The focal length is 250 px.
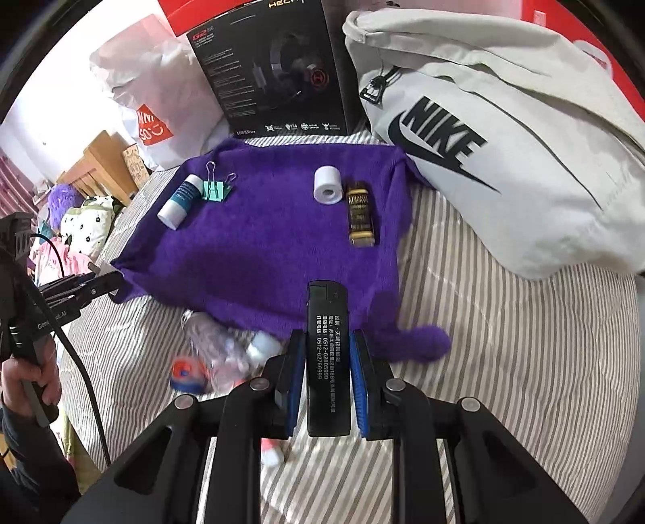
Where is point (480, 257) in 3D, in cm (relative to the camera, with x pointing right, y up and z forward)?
(14.5, 1.6, 20.3)

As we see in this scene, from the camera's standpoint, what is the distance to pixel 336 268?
0.721 ft

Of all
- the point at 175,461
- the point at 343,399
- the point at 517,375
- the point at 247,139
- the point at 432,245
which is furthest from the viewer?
the point at 247,139

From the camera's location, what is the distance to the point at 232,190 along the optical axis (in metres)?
0.30

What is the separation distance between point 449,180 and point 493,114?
7.8 cm

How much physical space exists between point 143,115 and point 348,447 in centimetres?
50.7

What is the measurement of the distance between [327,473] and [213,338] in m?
0.14

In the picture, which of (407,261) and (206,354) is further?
(407,261)

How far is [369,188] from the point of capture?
24.5cm

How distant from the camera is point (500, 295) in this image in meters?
0.18

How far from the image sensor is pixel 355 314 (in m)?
0.19

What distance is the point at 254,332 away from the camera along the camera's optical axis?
19.6 cm

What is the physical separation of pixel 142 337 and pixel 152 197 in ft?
0.95

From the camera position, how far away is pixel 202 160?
310mm

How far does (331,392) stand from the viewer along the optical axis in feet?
0.36

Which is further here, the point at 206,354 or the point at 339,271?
the point at 339,271

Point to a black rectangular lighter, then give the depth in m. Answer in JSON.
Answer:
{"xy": [327, 359], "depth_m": 0.113}

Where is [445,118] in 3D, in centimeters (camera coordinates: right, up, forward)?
(10.0, 13.3, 16.3)
